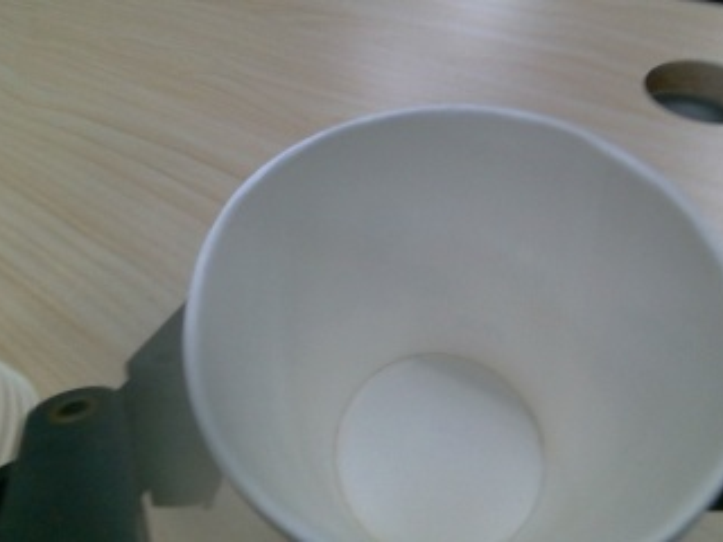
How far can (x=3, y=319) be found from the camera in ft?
0.56

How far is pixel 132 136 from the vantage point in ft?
0.75

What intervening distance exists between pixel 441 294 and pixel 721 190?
0.14 metres

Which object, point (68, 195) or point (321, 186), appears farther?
point (68, 195)

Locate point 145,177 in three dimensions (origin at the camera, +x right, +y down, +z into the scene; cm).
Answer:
(-9.0, -3.9, 21.0)

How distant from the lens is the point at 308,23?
0.915ft

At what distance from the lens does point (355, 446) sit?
0.433 ft

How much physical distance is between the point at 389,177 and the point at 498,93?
0.520 ft

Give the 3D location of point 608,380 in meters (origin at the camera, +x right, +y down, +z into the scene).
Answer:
(0.043, 0.019, 0.084)

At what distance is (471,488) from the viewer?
4.83 inches

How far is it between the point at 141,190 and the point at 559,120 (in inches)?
7.00

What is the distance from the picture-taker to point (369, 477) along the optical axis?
127mm

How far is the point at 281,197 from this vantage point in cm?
8.3

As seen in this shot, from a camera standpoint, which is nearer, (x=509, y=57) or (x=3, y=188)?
(x=3, y=188)

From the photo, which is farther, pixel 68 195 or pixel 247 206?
pixel 68 195

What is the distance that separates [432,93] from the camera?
227mm

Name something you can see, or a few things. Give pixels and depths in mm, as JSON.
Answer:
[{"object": "cup", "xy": [466, 269], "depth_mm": 100}]

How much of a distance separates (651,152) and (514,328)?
0.13 m
